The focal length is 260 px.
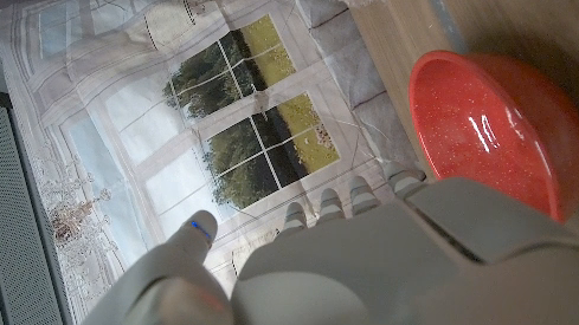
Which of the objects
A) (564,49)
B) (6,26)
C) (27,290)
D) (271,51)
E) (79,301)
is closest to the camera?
(564,49)

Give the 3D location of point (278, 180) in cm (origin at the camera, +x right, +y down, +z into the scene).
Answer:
(-2.0, 2.9, 48.0)

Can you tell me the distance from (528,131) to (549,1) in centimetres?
7.8

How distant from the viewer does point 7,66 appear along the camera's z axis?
653 millimetres

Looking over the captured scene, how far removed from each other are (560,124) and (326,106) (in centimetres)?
38.2

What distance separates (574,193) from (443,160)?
11.7cm

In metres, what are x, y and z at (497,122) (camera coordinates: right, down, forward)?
(0.179, -0.032, 0.227)

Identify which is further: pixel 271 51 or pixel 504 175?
pixel 271 51

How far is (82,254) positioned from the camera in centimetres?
61.2

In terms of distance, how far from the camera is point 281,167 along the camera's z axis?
19.08 inches

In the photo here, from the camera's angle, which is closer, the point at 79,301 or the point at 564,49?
the point at 564,49

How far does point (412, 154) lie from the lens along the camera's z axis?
19.37 inches

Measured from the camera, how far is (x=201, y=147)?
51.2 cm

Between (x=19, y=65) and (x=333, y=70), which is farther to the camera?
(x=19, y=65)

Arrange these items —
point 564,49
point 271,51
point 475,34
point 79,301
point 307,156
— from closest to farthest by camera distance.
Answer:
point 564,49, point 475,34, point 307,156, point 271,51, point 79,301

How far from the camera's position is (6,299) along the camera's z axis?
1.000 meters

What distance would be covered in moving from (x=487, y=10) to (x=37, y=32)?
930mm

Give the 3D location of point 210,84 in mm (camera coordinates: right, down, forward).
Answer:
(-165, -149, 542)

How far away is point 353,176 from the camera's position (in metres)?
0.475

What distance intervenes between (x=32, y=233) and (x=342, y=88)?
1449 mm

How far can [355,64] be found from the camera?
0.517 metres

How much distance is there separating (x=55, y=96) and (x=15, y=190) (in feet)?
2.990

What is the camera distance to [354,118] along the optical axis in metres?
0.502
